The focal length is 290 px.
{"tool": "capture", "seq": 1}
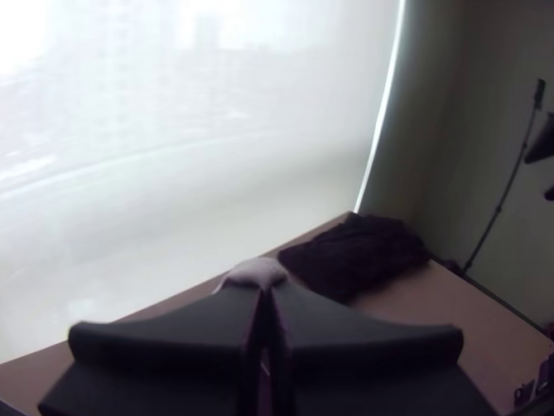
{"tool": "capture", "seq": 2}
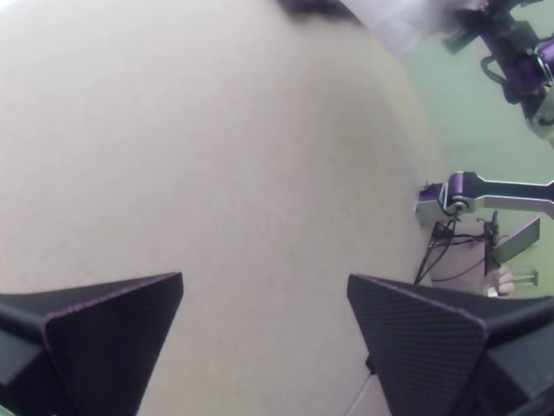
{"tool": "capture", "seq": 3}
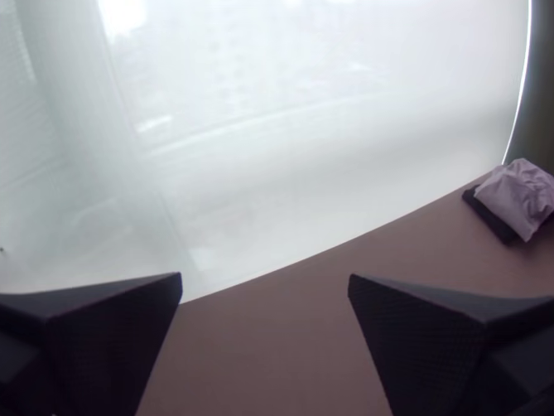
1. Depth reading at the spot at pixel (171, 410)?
The spot at pixel (171, 410) is at a depth of 330 mm.
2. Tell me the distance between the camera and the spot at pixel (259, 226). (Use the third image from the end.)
The estimated depth of the spot at pixel (259, 226) from the camera is 760 mm.
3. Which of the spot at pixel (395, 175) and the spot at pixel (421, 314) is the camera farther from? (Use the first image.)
Of the spot at pixel (395, 175) and the spot at pixel (421, 314), the one sitting further away is the spot at pixel (395, 175).
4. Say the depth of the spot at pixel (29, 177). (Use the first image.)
In camera coordinates, the spot at pixel (29, 177) has a depth of 322 mm.
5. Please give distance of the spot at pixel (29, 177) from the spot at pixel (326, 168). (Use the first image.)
The Euclidean distance from the spot at pixel (29, 177) to the spot at pixel (326, 168) measures 758 mm.
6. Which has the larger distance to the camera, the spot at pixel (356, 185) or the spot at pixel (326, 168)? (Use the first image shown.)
Out of the spot at pixel (356, 185) and the spot at pixel (326, 168), the one further from the camera is the spot at pixel (356, 185).
